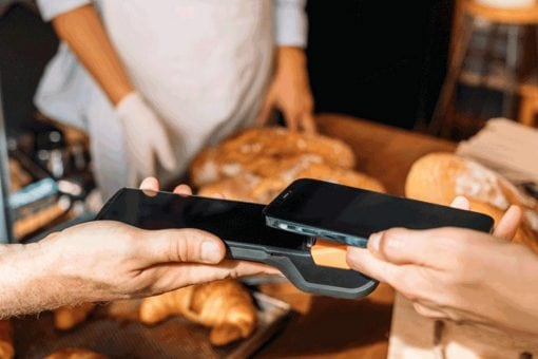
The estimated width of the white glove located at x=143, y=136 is 0.08 m.
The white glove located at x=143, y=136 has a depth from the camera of 2.13 m.
